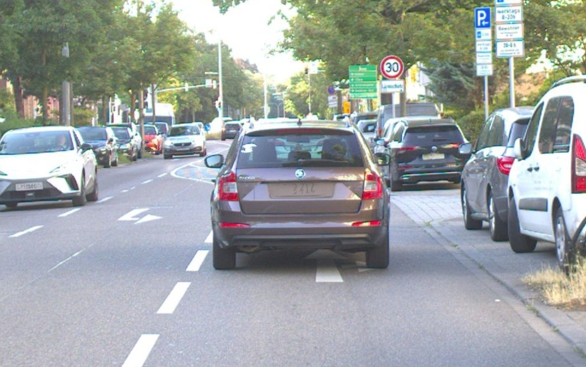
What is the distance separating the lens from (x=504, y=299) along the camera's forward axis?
17198mm

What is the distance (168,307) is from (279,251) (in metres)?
3.09

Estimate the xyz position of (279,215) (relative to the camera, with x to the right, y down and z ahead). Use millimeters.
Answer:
(-122, 294, 19134)

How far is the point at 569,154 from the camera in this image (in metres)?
19.7

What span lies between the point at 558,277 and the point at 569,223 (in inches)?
71.5

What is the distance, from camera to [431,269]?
20.3 meters

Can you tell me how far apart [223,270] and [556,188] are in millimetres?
3341

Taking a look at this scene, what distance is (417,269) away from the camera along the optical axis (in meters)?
20.4

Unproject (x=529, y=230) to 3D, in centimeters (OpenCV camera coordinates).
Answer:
(249, 49, 2193)

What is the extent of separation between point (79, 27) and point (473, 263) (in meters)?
40.4

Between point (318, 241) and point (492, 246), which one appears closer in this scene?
point (318, 241)

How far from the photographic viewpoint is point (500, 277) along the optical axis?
19.3 m

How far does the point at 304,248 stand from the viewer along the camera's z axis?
62.8 ft

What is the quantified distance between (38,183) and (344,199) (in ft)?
62.9

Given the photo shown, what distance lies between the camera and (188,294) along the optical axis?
17716mm

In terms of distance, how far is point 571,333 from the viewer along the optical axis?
1463 cm

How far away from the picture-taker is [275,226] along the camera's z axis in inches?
749

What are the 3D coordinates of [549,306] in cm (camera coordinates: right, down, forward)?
(201, 96, 1636)

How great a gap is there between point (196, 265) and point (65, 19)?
40.3 metres
